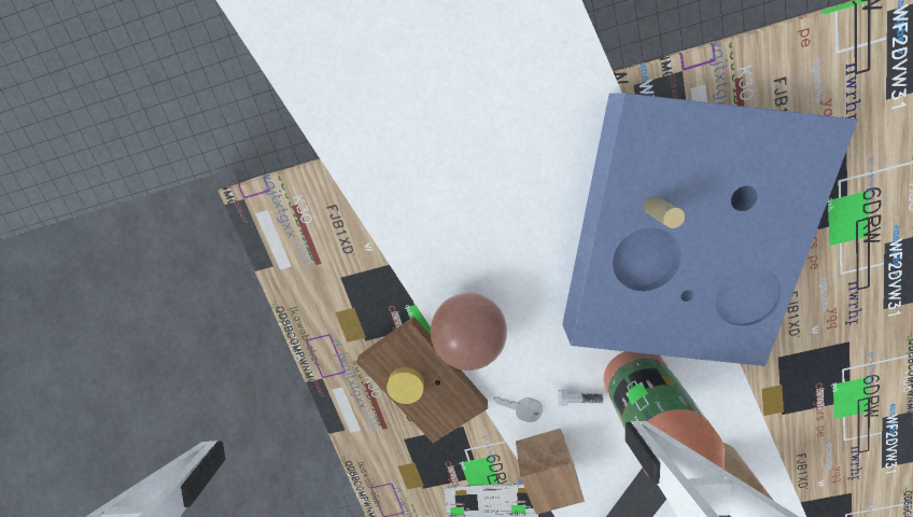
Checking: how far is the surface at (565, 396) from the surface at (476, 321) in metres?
about 0.121 m
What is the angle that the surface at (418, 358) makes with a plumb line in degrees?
about 90°
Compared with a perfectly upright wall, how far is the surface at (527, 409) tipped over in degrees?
about 90°
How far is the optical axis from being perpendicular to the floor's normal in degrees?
about 71°
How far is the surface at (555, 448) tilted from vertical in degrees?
about 0°
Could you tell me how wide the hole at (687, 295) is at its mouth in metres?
about 0.009 m
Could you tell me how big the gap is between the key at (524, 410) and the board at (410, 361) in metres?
about 0.005 m
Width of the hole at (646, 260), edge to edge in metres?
about 0.046 m
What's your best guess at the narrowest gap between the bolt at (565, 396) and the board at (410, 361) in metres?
about 0.059 m
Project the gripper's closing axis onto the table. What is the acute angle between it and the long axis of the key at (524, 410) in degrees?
about 22°
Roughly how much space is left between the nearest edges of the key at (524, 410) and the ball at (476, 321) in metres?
about 0.056 m
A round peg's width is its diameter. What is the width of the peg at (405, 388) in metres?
about 0.029 m
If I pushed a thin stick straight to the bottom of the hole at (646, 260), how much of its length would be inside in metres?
about 0.009 m
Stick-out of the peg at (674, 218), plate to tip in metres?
about 0.032 m
